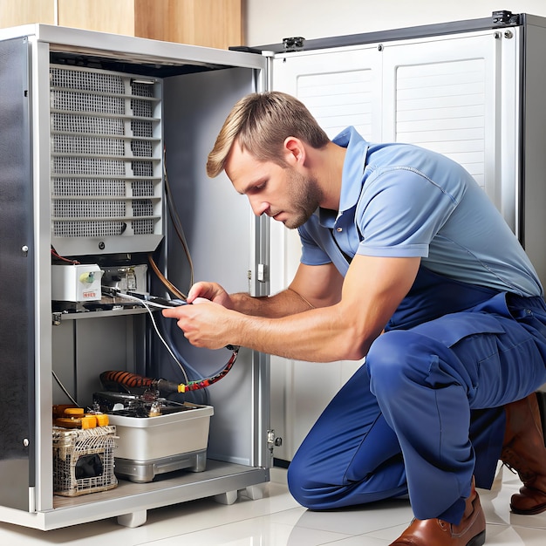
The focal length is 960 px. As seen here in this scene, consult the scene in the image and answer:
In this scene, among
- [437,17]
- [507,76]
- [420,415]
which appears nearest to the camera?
[420,415]

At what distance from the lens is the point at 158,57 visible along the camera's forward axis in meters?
2.35

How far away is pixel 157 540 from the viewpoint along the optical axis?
2199mm

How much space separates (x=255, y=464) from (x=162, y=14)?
1404 millimetres

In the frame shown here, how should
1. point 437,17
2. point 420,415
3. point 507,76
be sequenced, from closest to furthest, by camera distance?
1. point 420,415
2. point 507,76
3. point 437,17

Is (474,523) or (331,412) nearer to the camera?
(474,523)

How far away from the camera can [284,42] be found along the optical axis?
2701 millimetres

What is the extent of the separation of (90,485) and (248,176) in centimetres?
84

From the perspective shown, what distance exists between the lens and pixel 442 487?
1.96 m

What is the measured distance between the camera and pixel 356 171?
2.16 meters

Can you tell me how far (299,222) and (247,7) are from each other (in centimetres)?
144

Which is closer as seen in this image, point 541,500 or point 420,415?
point 420,415

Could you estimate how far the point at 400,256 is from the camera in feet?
6.48

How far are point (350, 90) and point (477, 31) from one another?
0.39m

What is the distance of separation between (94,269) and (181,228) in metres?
0.53

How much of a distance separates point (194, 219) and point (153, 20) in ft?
2.15

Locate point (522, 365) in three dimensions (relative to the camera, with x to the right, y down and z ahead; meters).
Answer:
(0.56, 0.21, 2.15)

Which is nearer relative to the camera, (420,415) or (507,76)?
(420,415)

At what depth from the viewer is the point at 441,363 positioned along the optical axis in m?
1.97

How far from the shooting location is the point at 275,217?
2238mm

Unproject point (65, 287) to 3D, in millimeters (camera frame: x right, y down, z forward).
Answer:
(-496, 34, 2291)

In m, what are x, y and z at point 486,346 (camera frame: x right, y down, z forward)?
(0.47, 0.16, 2.09)

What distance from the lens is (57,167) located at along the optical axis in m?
2.44
